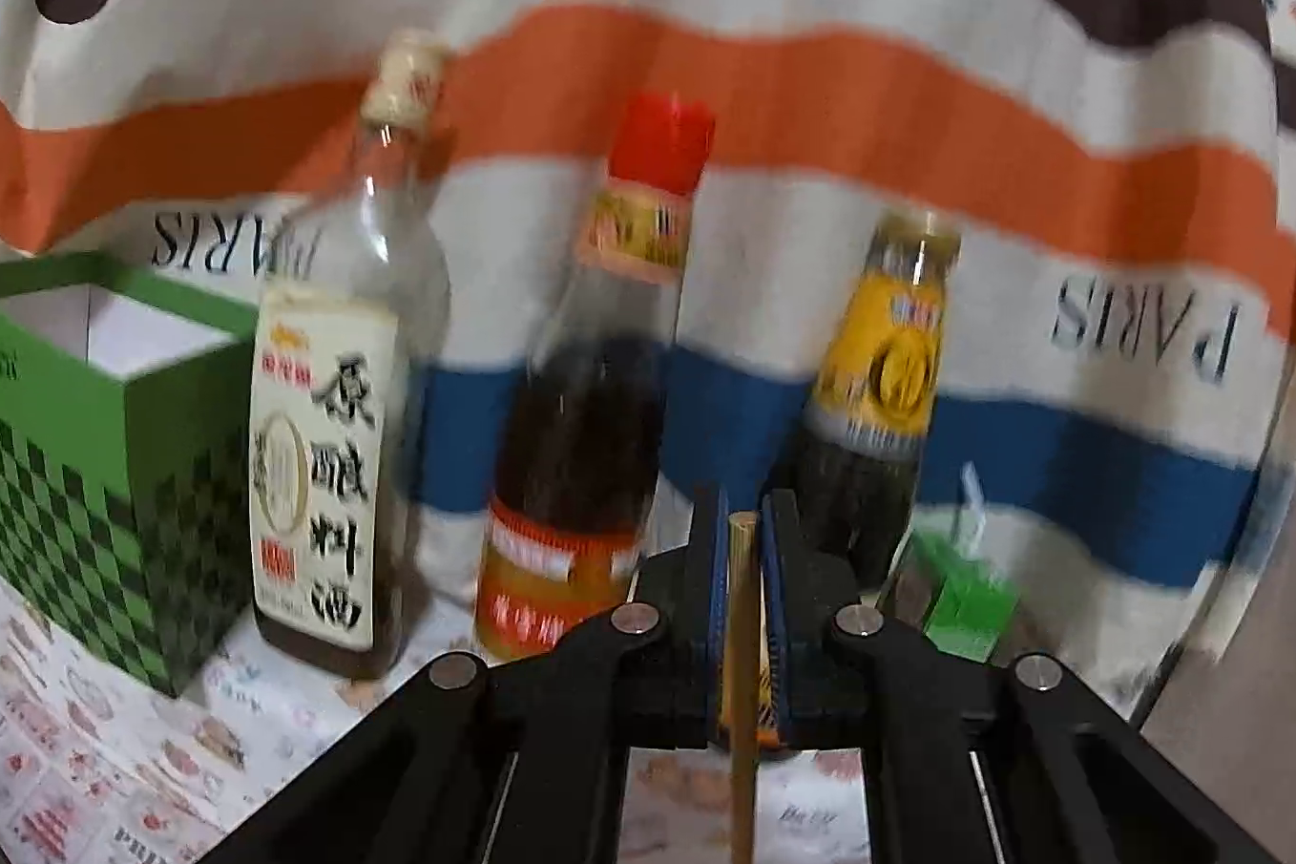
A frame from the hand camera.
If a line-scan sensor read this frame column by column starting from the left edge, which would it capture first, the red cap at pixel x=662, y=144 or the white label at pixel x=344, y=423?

the white label

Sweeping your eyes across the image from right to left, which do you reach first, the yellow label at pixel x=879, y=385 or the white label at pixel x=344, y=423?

the yellow label

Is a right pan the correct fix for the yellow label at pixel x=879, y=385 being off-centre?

yes

